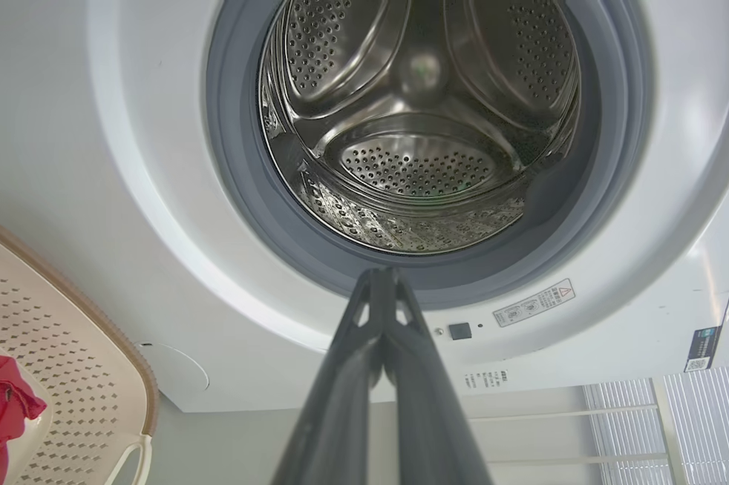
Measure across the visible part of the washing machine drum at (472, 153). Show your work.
Actual span: about 33.6 cm
Edge pixels: (215, 153), (623, 153)
Apparent span = 623 - 215 = 408 px
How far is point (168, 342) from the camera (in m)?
0.46
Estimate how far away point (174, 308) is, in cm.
41.6
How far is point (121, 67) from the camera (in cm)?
28.6
